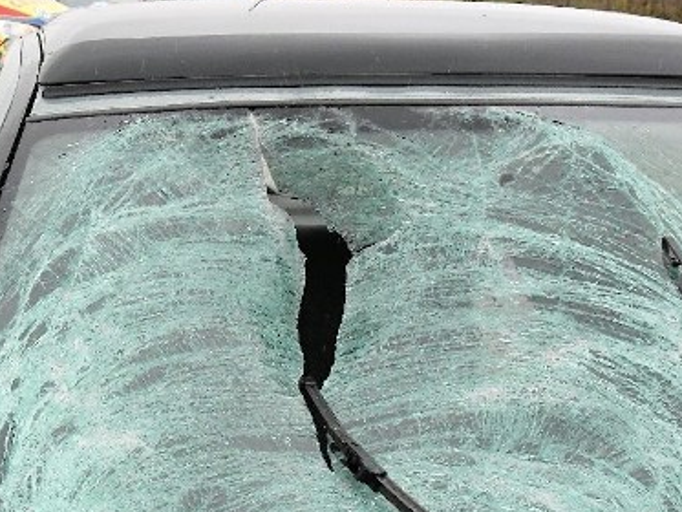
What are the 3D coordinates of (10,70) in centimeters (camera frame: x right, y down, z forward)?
(-48, -27, 232)

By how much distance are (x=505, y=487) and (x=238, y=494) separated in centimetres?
28

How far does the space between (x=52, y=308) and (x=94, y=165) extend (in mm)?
223

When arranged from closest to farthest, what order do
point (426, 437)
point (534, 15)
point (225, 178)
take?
1. point (426, 437)
2. point (225, 178)
3. point (534, 15)

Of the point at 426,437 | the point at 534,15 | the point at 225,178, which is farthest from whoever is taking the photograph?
the point at 534,15

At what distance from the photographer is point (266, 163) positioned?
2.05 metres

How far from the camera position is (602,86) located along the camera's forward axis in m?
2.10

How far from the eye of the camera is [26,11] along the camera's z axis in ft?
52.0

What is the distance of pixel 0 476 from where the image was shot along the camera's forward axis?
5.36ft

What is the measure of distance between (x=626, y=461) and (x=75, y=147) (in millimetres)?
758

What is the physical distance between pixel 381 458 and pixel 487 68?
1.96 feet

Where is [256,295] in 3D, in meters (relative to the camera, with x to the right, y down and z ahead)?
(-0.10, 0.05, 1.94)

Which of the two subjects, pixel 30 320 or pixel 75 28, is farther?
pixel 75 28

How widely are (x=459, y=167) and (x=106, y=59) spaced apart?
1.55ft

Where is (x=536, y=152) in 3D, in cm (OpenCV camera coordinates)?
(25, -13, 208)

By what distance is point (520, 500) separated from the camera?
167 cm

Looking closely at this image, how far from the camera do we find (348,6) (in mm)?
2457

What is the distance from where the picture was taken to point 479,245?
2.04 meters

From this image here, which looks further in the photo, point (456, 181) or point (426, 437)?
point (456, 181)

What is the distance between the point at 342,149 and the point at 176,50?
245mm

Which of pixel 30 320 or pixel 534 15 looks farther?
pixel 534 15

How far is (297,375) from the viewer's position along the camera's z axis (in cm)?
182

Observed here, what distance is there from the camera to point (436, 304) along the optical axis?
194 cm
